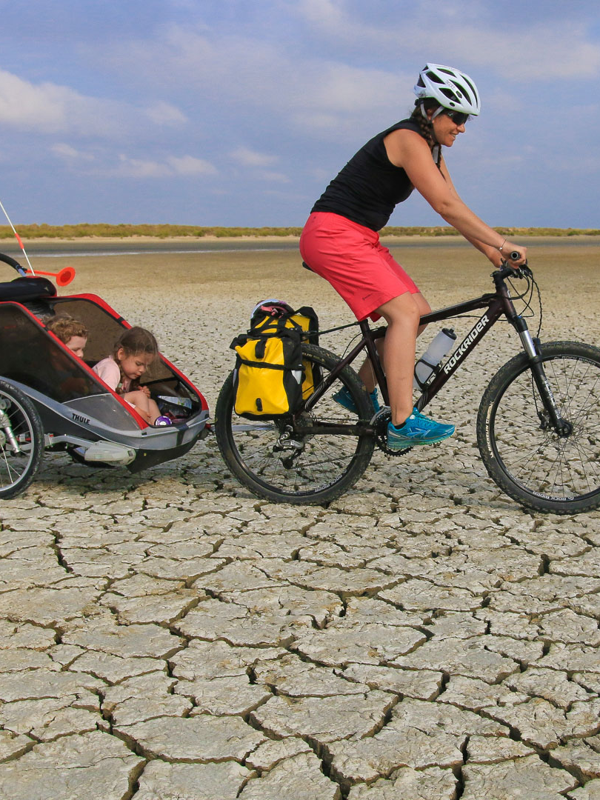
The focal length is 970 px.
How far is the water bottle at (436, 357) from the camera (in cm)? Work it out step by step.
Edges: (453, 329), (413, 385)
True size ~ 31.9 cm
Size in pixels = sqrt((453 - 413)**2 + (385 - 329)**2) = 69 px
Depth = focal length * true size / size in pixels = 970 * 31.9 / 69 = 448.4 cm
